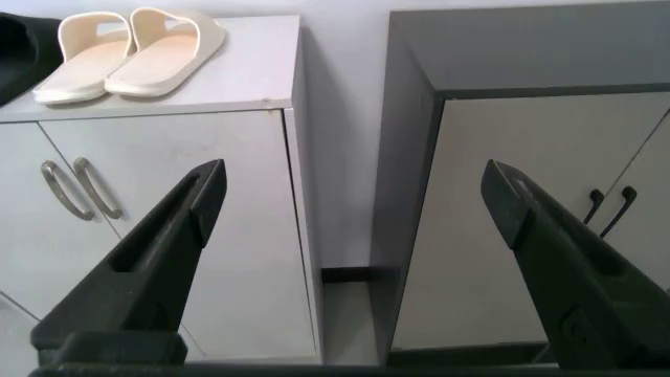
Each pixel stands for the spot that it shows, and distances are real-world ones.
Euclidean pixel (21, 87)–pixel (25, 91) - 0.2 inches
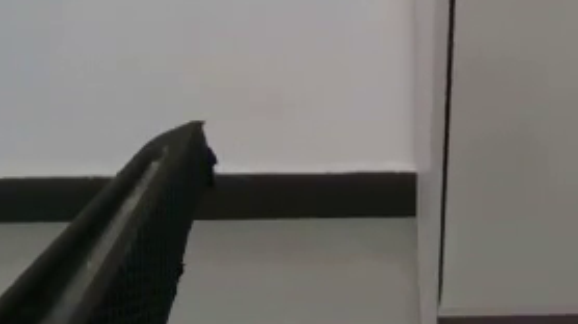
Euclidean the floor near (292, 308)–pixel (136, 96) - 11.0 inches
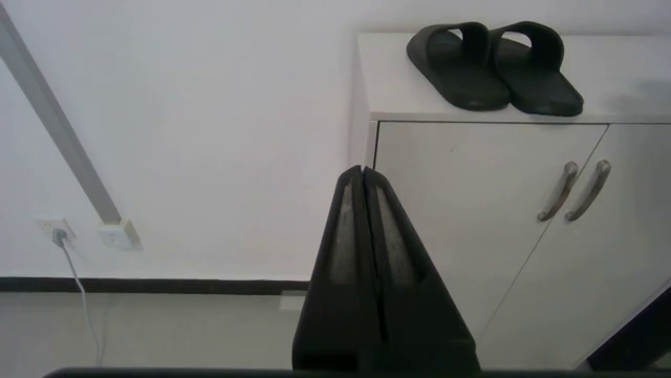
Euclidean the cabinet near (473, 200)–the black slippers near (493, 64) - 6.3 inches
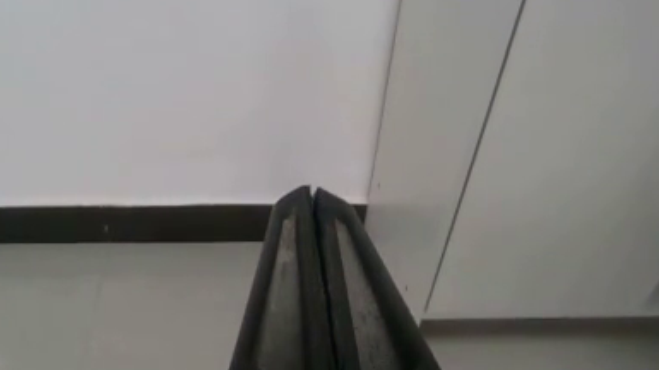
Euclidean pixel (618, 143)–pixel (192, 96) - 17.8 inches
